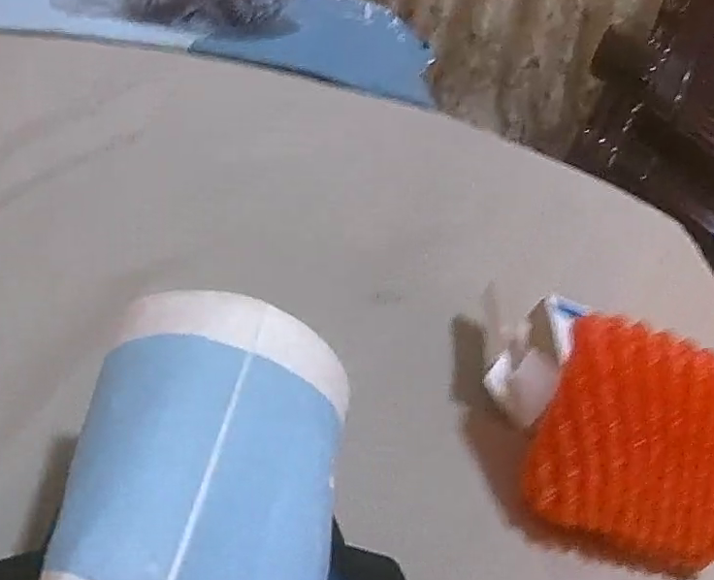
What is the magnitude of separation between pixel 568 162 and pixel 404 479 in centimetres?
127.8

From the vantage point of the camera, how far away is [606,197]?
0.486m

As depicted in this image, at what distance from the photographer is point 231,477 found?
7.9 centimetres

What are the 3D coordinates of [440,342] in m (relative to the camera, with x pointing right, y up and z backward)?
(0.035, -0.021, -0.245)

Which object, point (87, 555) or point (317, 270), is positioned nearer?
point (87, 555)

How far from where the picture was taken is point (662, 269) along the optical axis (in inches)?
16.24

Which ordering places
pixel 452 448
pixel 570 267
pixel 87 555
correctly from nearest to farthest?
pixel 87 555
pixel 452 448
pixel 570 267

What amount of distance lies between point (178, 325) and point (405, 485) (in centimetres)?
11.2

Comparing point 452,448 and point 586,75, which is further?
point 586,75

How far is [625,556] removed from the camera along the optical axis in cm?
18.8

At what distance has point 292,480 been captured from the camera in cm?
8.6

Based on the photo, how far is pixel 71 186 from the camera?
0.254 metres

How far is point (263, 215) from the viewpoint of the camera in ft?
0.912

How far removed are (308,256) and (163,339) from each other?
17.2 centimetres

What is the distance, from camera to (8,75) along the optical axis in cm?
34.7

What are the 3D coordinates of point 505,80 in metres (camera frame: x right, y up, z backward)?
(0.586, 0.771, -2.092)

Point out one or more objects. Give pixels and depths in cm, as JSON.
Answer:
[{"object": "blue-and-white paper cup", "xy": [190, 543], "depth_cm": 7.0}]

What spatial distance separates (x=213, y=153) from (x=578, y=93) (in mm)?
1988
